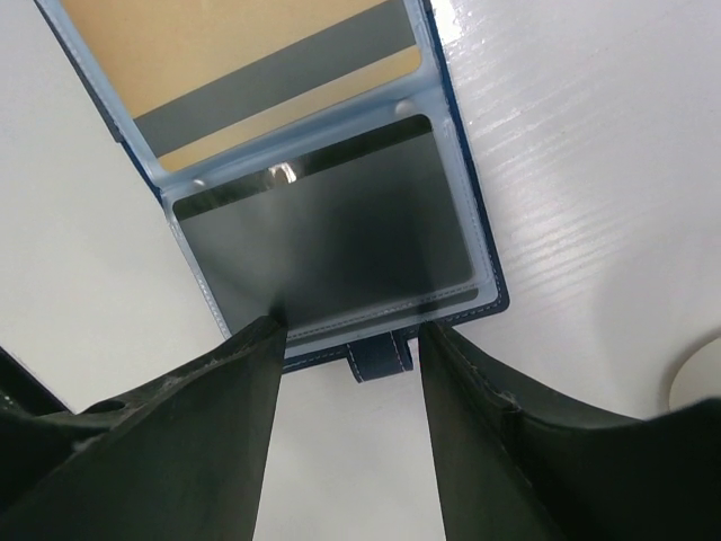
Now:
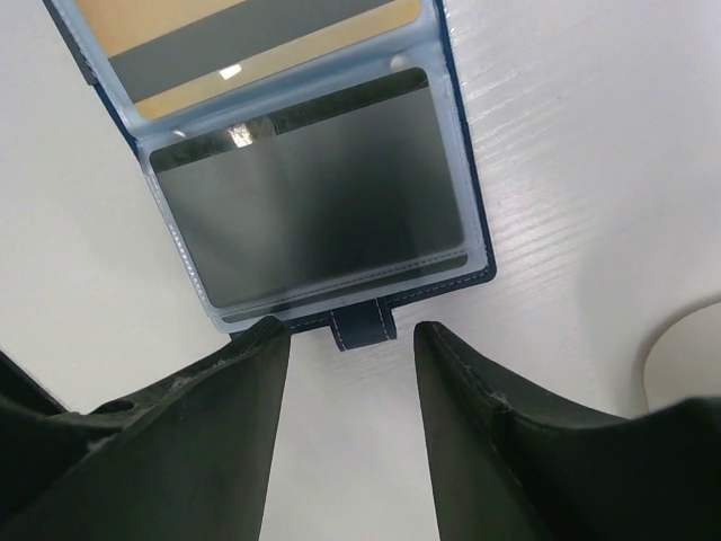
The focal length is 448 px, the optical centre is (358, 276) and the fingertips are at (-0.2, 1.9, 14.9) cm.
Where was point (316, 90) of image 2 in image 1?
[324, 139]
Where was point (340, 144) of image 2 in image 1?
[349, 189]
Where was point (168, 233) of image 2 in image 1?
[193, 274]
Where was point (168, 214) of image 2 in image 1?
[192, 259]
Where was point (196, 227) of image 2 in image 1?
[218, 270]
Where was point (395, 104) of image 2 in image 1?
[401, 149]
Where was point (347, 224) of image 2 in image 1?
[359, 263]
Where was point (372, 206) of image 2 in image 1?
[382, 246]
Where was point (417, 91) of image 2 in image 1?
[421, 136]
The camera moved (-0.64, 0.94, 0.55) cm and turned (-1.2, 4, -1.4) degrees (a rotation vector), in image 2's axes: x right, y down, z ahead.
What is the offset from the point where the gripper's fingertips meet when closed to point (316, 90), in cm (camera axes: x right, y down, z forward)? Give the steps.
In image 1: (324, 139)
Lens distortion: small
Without the rotation = (324, 139) rotated by (1.2, -4, 1.4) degrees = (296, 126)
Parallax in y = 126 − 90 = 36 px
Pixels from centre = 126 − 276 = -150 px
Depth = (focal length × move down − pixels from centre × move ahead) / parallax = (448 × 0.94 − (-150) × 0.55) / 36 = (421.12 − (-82.5)) / 36 = 503.62 / 36 = 14.0 cm
Right of the camera = (x − centre x) × depth / focal length = (316 − 358) × 14.0 / 448 = -1.3 cm
Down from the camera = (y − centre y) × depth / focal length = (90 − 276) × 14.0 / 448 = -5.8 cm
Offset = (right, down, depth) − fingertips = (-1.3, -5.8, 14.0) − (-0.2, 1.9, 14.9) = (-1.1, -7.7, -0.9) cm
Is that point where the fingertips would close? no
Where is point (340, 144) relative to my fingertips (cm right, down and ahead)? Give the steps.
In image 1: (349, 189)
Lens distortion: small
Without the rotation = (349, 189) rotated by (1.2, -4, 1.4) degrees = (320, 178)
Parallax in y = 178 − 144 = 34 px
Pixels from centre = 178 − 276 = -98 px
Depth = (focal length × move down − pixels from centre × move ahead) / parallax = (448 × 0.94 − (-98) × 0.55) / 34 = (421.12 − (-53.9)) / 34 = 475.02 / 34 = 14.0 cm
Right of the camera = (x − centre x) × depth / focal length = (340 − 358) × 14.0 / 448 = -0.6 cm
Down from the camera = (y − centre y) × depth / focal length = (144 − 276) × 14.0 / 448 = -4.1 cm
Offset = (right, down, depth) − fingertips = (-0.6, -4.1, 14.0) − (-0.2, 1.9, 14.9) = (-0.4, -6.0, -0.9) cm
Is that point where the fingertips would close? no
